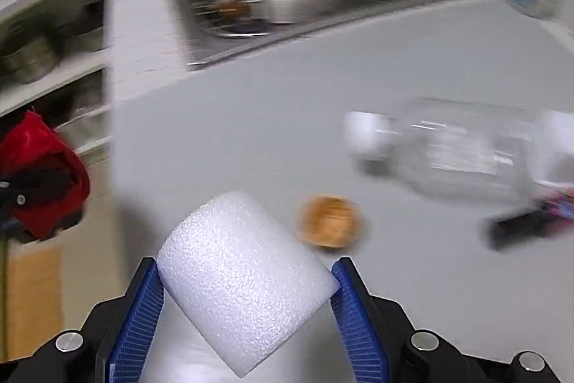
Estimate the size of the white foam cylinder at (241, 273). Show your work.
Real size ≈ 4.1 cm
Edges: (190, 320), (288, 231)
Size in pixels = √((288 − 190)² + (320 − 231)²) = 132 px
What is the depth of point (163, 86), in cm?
36.4
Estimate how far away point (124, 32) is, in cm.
45.0
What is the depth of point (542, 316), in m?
0.175
